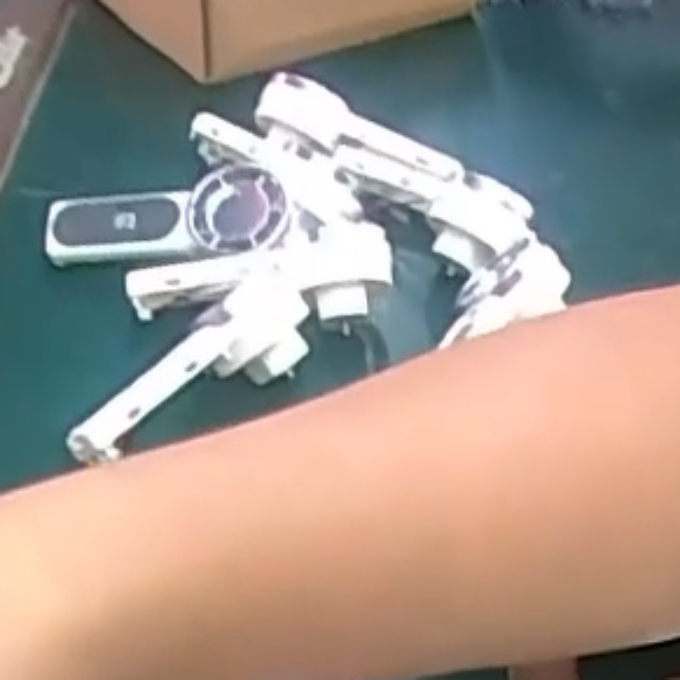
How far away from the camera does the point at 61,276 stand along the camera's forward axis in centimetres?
50.7

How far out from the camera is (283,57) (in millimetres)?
659

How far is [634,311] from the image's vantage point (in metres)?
0.341

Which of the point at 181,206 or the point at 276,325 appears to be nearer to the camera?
the point at 276,325

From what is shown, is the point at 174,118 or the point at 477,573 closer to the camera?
the point at 477,573

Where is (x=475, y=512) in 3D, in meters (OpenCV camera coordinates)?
(0.030, 0.039, 0.301)

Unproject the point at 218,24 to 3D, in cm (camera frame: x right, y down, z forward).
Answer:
(-5.5, -14.3, 62.4)

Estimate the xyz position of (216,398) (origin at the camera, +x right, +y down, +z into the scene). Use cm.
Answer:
(-4.1, 2.0, 45.2)

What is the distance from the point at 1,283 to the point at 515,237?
189 millimetres

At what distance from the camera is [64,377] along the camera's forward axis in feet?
1.528

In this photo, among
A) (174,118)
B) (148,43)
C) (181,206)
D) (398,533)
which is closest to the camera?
(398,533)

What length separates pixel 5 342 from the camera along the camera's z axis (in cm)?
48.2

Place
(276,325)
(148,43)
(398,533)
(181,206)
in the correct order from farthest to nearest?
(148,43) → (181,206) → (276,325) → (398,533)

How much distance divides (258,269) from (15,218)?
12.0 centimetres

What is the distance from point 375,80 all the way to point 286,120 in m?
0.066

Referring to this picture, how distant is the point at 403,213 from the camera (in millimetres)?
535

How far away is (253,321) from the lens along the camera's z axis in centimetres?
44.8

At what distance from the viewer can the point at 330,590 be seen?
11.10 inches

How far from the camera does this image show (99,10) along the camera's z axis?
0.672 m

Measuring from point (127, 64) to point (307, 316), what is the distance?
0.240m

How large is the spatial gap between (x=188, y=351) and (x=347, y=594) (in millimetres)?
171

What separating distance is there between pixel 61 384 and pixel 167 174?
0.512ft

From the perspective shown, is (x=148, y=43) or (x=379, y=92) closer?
(x=379, y=92)
